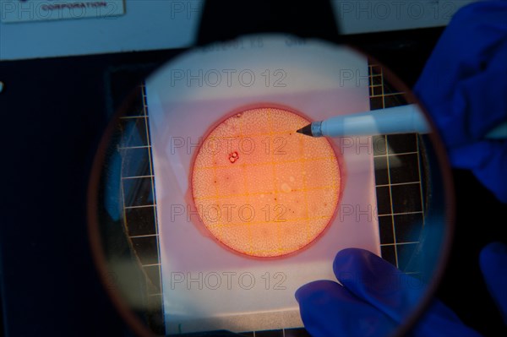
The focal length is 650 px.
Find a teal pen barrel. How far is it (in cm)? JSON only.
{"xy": [378, 122], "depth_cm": 21.2}
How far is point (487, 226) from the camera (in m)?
0.23
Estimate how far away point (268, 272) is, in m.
0.25
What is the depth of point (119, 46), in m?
0.22
